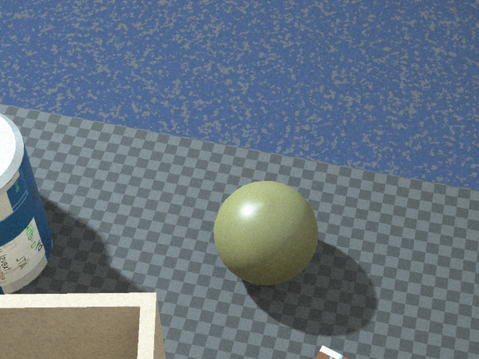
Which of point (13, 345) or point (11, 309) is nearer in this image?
point (11, 309)

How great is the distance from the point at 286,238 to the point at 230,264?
41 millimetres

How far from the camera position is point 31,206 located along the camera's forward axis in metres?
0.561

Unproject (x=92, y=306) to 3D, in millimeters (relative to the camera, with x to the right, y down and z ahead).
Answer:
(-64, 55, 402)

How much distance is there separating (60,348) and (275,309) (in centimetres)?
19.2

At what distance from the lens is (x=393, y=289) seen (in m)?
0.602

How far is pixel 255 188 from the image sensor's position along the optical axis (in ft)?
1.881

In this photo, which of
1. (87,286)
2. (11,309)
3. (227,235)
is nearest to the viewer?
(11,309)

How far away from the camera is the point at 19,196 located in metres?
0.541

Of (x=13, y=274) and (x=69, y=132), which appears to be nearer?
(x=13, y=274)

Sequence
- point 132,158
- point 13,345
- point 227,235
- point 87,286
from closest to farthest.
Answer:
point 13,345 < point 227,235 < point 87,286 < point 132,158

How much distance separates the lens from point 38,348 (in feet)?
1.422

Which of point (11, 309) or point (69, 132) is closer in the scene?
point (11, 309)

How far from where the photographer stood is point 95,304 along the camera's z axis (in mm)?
403

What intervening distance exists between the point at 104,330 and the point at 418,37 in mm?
1525

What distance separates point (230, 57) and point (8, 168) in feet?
4.303

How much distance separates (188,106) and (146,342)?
4.458ft

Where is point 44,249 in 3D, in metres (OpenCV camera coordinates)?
(-0.127, 0.046, 0.598)

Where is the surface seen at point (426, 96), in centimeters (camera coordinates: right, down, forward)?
(35.5, -15.9, 174.9)

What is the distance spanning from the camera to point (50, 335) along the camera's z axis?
1.388 ft

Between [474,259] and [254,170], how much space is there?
0.165 metres

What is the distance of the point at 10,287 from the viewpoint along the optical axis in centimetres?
59.1

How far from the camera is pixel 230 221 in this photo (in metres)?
0.565
